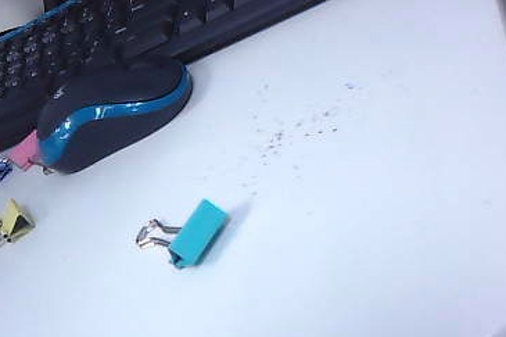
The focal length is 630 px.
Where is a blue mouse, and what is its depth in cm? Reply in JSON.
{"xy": [106, 108], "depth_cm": 33.9}
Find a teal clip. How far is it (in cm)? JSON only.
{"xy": [192, 240], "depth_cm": 24.2}
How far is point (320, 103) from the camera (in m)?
0.284
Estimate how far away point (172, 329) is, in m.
0.232
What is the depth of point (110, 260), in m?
0.284
